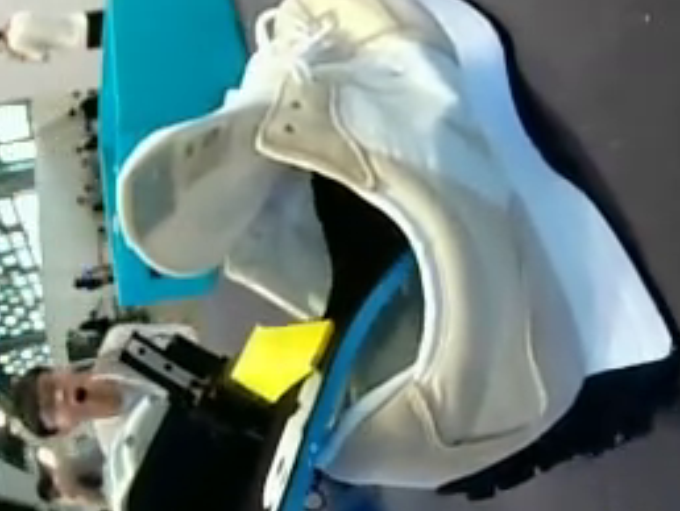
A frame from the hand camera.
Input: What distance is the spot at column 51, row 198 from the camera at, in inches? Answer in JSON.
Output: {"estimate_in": 260.0}
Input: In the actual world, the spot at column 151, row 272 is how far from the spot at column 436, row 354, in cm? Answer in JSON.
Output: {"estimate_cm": 59.8}
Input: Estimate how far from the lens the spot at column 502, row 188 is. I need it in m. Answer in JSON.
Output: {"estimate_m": 0.185}
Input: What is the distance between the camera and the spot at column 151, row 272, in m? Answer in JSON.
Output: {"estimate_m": 0.684}
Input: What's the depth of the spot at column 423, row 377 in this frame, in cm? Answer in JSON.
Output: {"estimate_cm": 14.9}
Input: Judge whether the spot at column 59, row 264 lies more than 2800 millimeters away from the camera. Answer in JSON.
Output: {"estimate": true}
